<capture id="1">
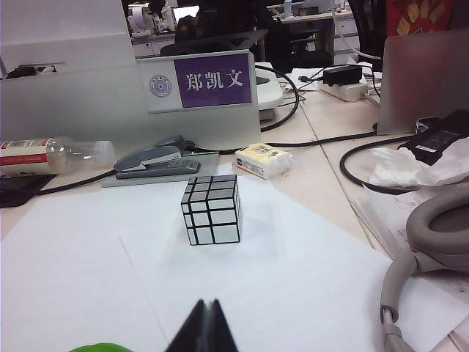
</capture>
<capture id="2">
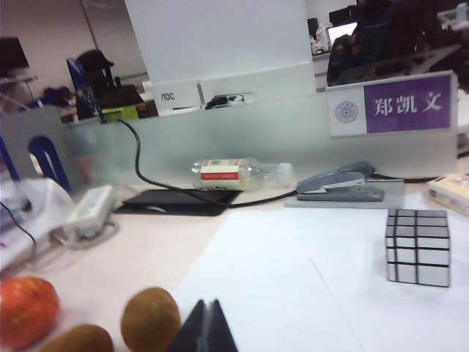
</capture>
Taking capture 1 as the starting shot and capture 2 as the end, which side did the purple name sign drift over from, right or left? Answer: left
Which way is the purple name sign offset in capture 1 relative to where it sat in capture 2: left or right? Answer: left
